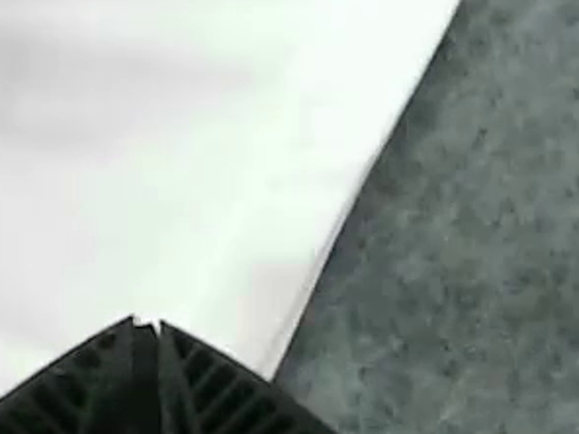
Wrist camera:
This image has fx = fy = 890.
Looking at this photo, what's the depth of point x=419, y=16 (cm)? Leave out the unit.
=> 18
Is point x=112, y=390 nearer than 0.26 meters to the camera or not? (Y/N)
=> Y
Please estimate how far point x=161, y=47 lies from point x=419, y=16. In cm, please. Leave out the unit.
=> 5
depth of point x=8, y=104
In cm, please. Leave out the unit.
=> 17
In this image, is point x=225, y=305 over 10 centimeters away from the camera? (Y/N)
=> Y
